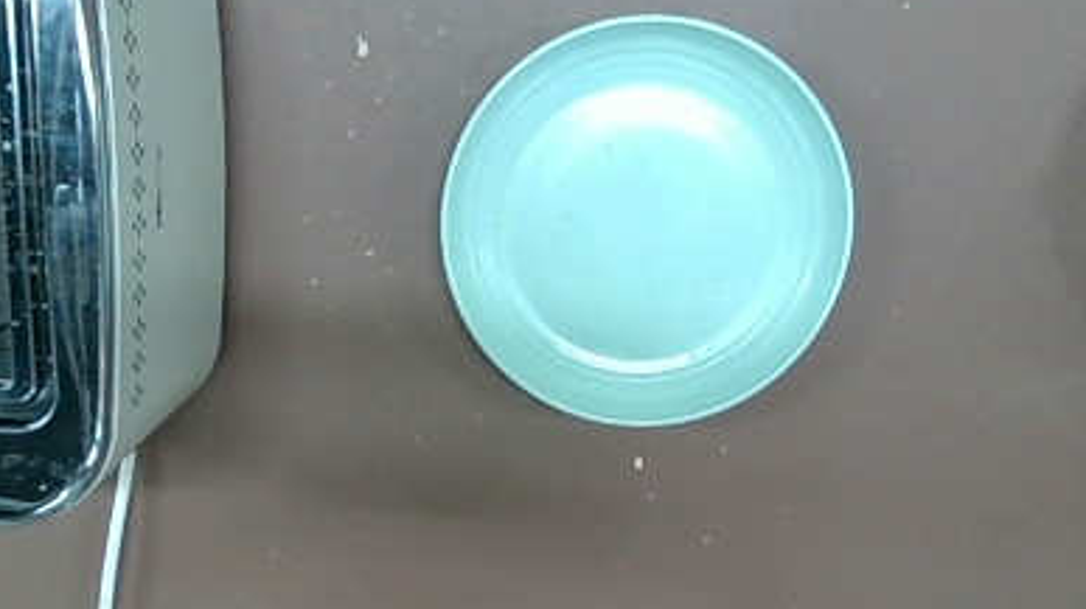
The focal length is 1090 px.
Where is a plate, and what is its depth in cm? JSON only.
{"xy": [646, 217], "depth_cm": 54.3}
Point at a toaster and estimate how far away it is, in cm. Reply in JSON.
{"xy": [12, 1], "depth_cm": 35.0}
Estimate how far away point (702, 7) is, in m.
0.52
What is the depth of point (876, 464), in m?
0.58
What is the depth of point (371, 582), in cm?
59.5
